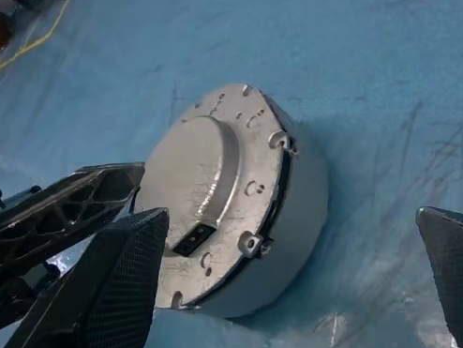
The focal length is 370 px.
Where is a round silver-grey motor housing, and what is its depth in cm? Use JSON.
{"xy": [237, 173], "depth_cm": 14.2}
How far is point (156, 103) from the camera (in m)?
0.300
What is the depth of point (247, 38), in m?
0.254
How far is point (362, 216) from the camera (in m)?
0.148
